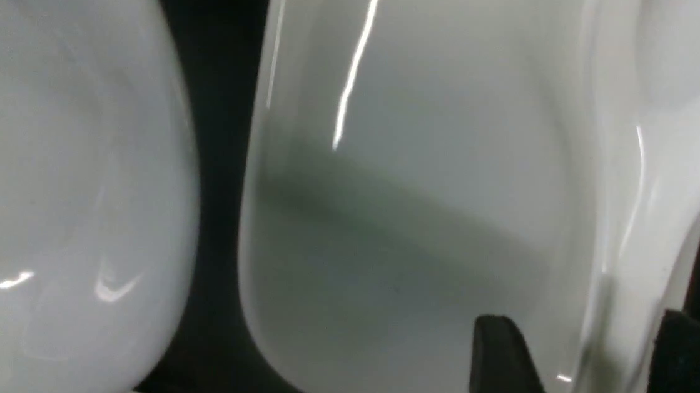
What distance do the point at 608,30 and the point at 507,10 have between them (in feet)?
0.076

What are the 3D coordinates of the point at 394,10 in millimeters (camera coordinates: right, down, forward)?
(9, -39, 119)

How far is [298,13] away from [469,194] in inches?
2.13

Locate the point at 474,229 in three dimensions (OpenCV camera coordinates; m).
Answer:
(0.029, 0.008, 0.130)

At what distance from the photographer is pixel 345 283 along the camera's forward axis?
136 millimetres

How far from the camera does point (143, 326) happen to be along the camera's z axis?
141 mm

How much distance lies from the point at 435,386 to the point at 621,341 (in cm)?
4.7

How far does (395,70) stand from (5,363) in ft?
0.382

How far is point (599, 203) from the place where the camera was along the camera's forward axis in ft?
0.426

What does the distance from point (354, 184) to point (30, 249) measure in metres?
0.076

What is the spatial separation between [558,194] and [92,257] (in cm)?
10.9

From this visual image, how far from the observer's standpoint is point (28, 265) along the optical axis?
0.449 ft

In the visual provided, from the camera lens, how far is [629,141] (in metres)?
0.127

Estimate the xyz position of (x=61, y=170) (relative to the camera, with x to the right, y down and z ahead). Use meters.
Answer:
(-0.063, -0.006, 0.130)

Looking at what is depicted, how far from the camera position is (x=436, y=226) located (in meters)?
0.130

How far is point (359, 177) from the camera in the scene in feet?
0.422

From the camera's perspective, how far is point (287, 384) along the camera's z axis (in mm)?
145

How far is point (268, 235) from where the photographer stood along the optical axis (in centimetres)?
13.4
